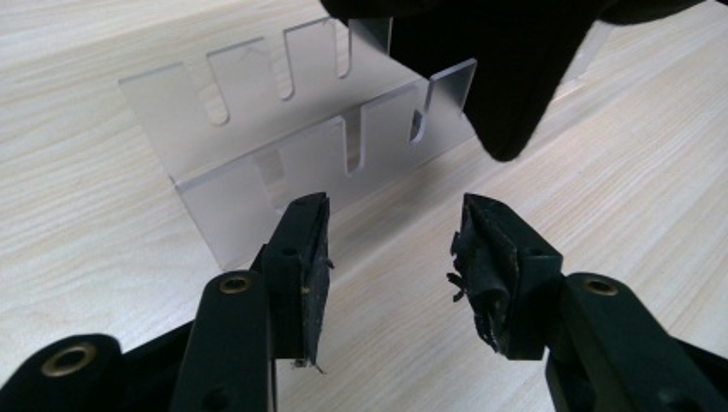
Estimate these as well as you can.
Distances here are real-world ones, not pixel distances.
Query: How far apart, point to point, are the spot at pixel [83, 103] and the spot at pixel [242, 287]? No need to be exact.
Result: About 23 cm
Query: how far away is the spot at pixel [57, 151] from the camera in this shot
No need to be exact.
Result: About 21 cm
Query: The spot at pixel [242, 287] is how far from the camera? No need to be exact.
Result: About 7 cm
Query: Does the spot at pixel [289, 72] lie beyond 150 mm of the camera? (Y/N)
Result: Y
